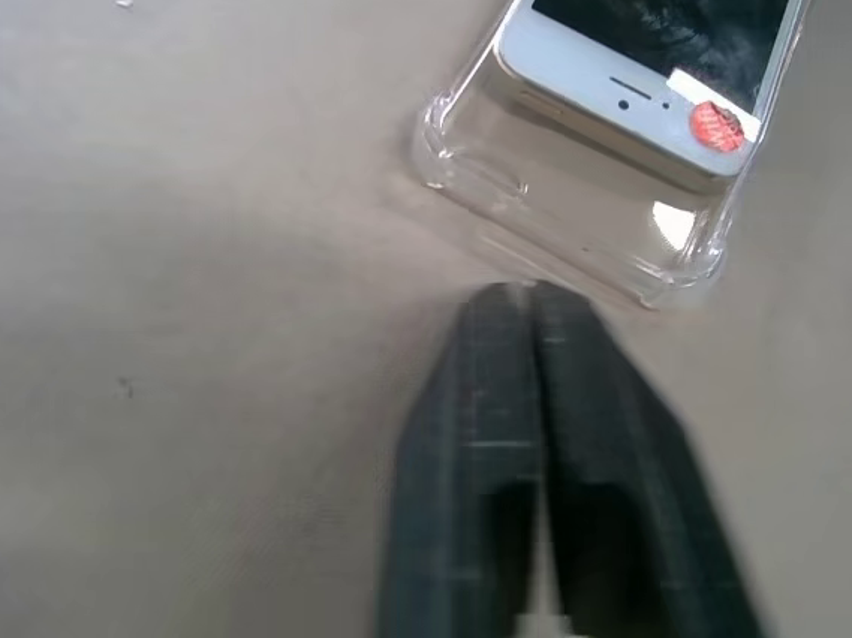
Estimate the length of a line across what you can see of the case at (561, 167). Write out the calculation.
Physical size ≈ 6.9 cm
Opposite edges: (447, 88), (716, 273)
Size in the image = √((716 - 447)² + (273 - 88)²) = 326 px
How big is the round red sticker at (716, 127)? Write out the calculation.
Physical size ≈ 1.2 cm
Opposite edges: (692, 114), (743, 142)
Size in the image = √((743 - 692)² + (142 - 114)²) = 58 px
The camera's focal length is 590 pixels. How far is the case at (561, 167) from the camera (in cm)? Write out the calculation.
Depth = focal length · physical size / size in the image = 590 · 6.9 / 326 = 12.5 cm
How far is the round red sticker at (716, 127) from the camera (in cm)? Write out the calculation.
Depth = focal length · physical size / size in the image = 590 · 1.2 / 58 = 12.2 cm
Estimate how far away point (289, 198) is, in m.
0.11
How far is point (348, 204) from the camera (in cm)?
11.7
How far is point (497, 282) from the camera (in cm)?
11.8
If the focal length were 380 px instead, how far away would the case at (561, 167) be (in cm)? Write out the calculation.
Depth = focal length · physical size / size in the image = 380 · 6.9 / 326 = 8.0 cm
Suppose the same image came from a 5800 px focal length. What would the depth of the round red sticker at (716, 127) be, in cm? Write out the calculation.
Depth = focal length · physical size / size in the image = 5800 · 1.2 / 58 = 120.0 cm
